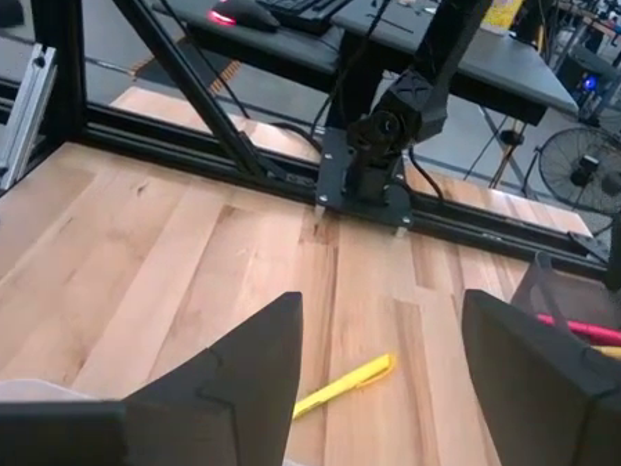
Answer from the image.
depth of the spot at (x=354, y=97)
Measure in cm. Answer in JSON.
Answer:
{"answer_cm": 83.5}
Depth ordering question: the spot at (x=168, y=122) in front of the spot at (x=432, y=120) relative to the camera? Answer in JSON.
Answer:
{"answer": false}
Can you tell how far the spot at (x=321, y=141) is from the camera, in cm? Answer in JSON.
Answer:
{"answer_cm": 68.7}
In this picture, how far from the camera is the spot at (x=56, y=50), in cm? Answer in JSON.
Answer:
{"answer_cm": 47.5}
Distance of the spot at (x=202, y=166) relative to the spot at (x=354, y=97), in cm? Answer in JSON.
Answer:
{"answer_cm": 39.6}
What is the depth value of the spot at (x=202, y=166), in cm? Answer in JSON.
Answer:
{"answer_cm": 54.9}
Tell me the distance from the viewpoint to the spot at (x=262, y=26). Measure in cm. Answer in JSON.
Answer:
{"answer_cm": 84.2}
